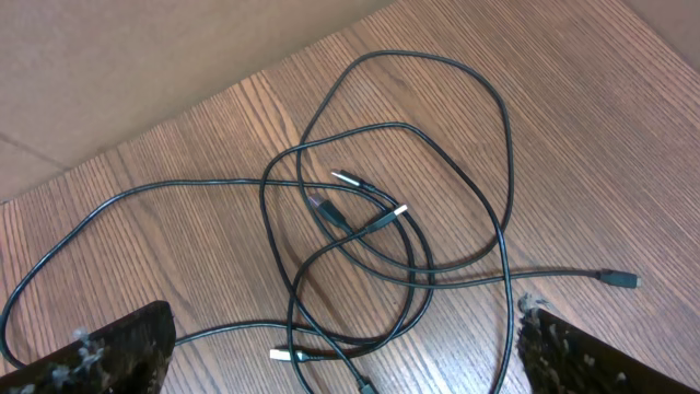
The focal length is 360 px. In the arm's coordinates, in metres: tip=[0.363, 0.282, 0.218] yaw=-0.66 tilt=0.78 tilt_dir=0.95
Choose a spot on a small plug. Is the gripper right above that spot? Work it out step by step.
Small plug: at (623, 279)
Where the gripper would land: (359, 318)
Error right in the picture ≈ 0.226 m
Error up in the picture ≈ 0.033 m
Picture right, in the arm's axes = (cos(yaw), sin(yaw)) = (cos(-0.66), sin(-0.66)) = (0.790, -0.613)
Picture up, in the arm's axes = (-sin(yaw), cos(yaw)) = (0.613, 0.790)
Move = error right · picture right + error up · picture up = 0.226 · (0.790, -0.613) + 0.033 · (0.613, 0.790) = (0.199, -0.112) m
New position = tip + move = (0.363, 0.282) + (0.199, -0.112) = (0.562, 0.170) m
Length of the move = √(0.199² + (-0.112)²) = 0.228 m
Lined up (within 0.02 m)? 0.228 ≥ 0.02, so no
